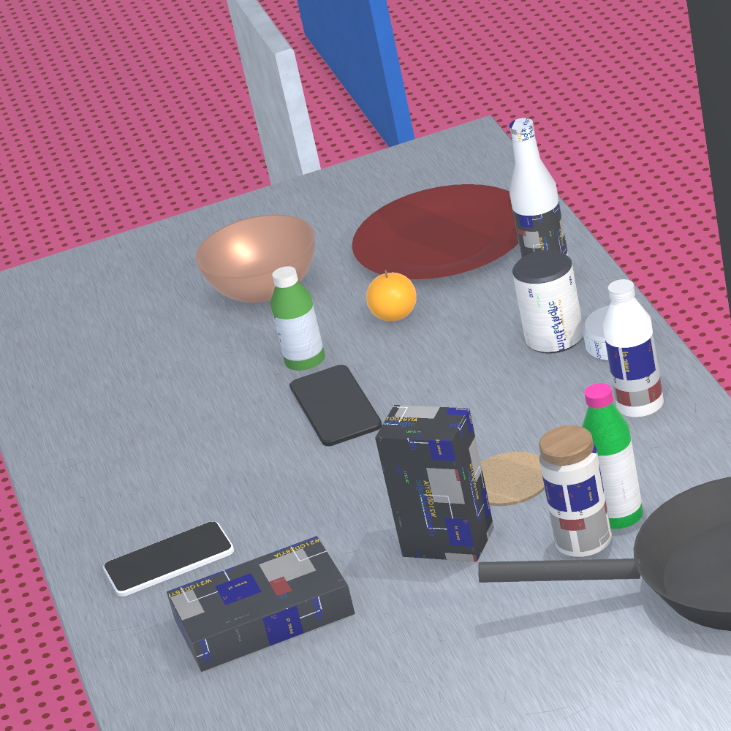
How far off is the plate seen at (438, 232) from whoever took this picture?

3.57 m

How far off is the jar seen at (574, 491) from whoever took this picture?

2.86 m

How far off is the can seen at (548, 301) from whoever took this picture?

3.23 m

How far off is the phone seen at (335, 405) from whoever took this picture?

3.25 m

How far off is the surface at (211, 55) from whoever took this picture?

6.44 m

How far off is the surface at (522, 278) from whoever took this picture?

3.23 m

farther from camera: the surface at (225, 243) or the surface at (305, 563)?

the surface at (225, 243)

